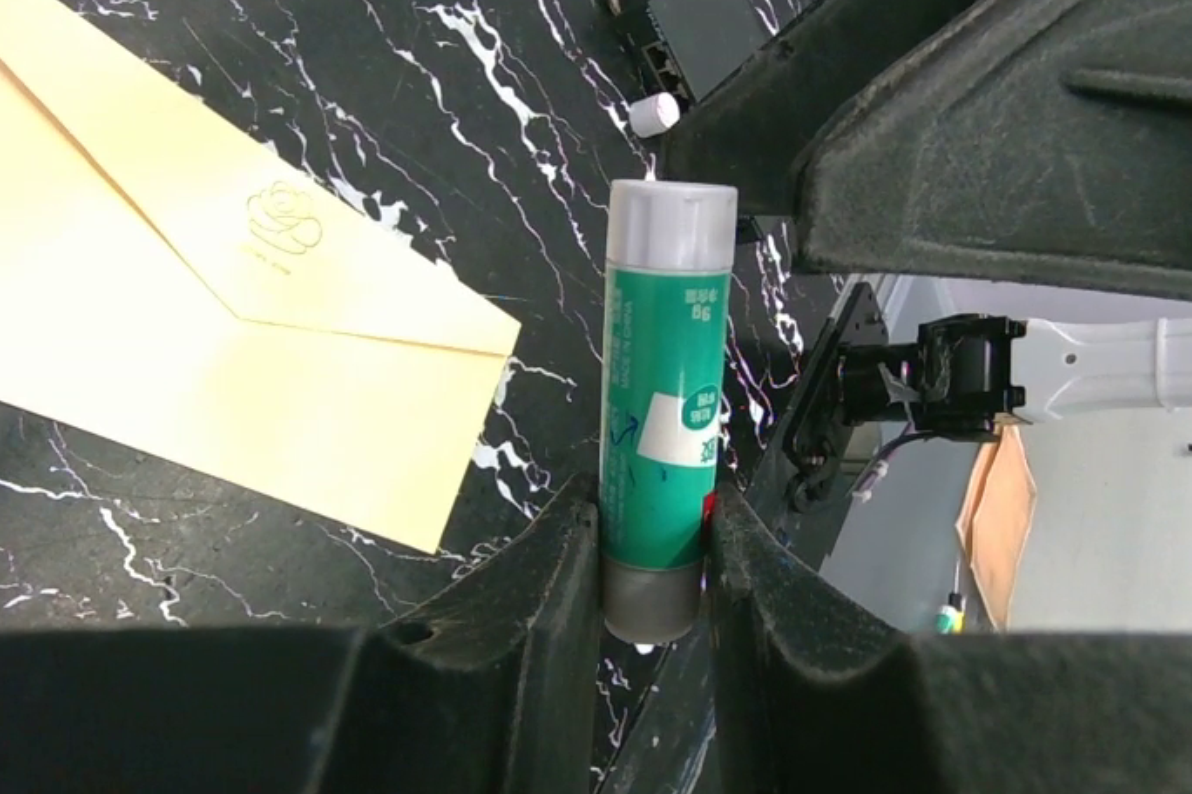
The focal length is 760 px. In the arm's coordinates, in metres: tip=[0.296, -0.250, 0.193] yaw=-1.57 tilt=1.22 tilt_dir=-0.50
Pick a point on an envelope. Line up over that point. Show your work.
Envelope: pixel (189, 312)
Going straight down, the gripper lands at: (249, 476)
Offset right in the picture: about -0.023 m
Offset up in the picture: about 0.053 m
Picture right, in the arm's axes = (cos(yaw), sin(yaw)) = (cos(-1.57), sin(-1.57)) = (0.001, -1.000)
Picture up, in the arm's axes = (-sin(yaw), cos(yaw)) = (1.000, 0.001)
Move = offset right * picture right + offset up * picture up = -0.023 * (0.001, -1.000) + 0.053 * (1.000, 0.001) = (0.053, 0.023) m
Target = tip + move = (0.296, -0.250) + (0.053, 0.023) = (0.349, -0.227) m
Distance to move = sqrt(0.053^2 + 0.023^2) = 0.058 m
Lined up before the move (within 0.02 m)? 0.058 >= 0.02, so no
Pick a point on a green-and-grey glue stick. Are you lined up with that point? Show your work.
Green-and-grey glue stick: pixel (671, 218)
Going straight down, the gripper lands at: (249, 476)
Offset right in the picture: about -0.037 m (measured parallel to the ground, though from here the point appears right of the landing spot)
Offset up in the picture: about 0.039 m
Picture right, in the arm's axes = (cos(yaw), sin(yaw)) = (cos(-1.57), sin(-1.57)) = (0.001, -1.000)
Picture up, in the arm's axes = (-sin(yaw), cos(yaw)) = (1.000, 0.001)
Move = offset right * picture right + offset up * picture up = -0.037 * (0.001, -1.000) + 0.039 * (1.000, 0.001) = (0.039, 0.037) m
Target = tip + move = (0.296, -0.250) + (0.039, 0.037) = (0.335, -0.213) m
Distance to move = sqrt(0.039^2 + 0.037^2) = 0.054 m
Lined up (within 0.02 m)? 0.054 >= 0.02, so no
